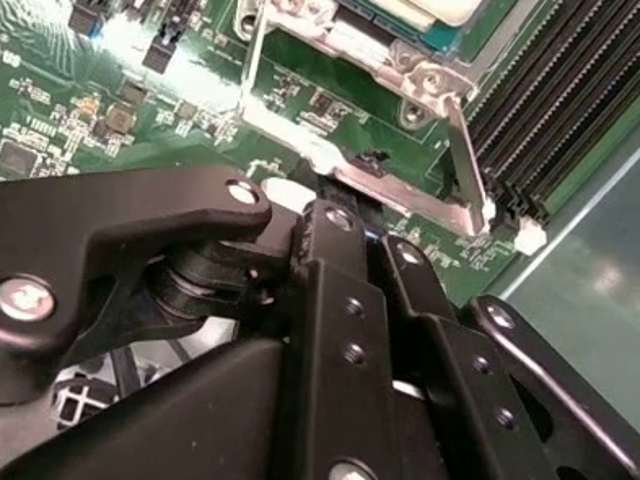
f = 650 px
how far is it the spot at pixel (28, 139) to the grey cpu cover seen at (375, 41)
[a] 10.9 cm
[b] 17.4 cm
[a] 10.9 cm
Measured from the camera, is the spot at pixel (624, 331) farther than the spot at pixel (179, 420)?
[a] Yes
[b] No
[a] Yes
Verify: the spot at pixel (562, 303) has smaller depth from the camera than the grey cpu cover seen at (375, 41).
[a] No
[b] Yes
[a] No
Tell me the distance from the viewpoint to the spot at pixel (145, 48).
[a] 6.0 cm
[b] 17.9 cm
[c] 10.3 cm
[b] 17.9 cm
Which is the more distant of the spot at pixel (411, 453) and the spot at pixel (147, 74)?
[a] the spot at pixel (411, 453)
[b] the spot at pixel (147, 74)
[b] the spot at pixel (147, 74)
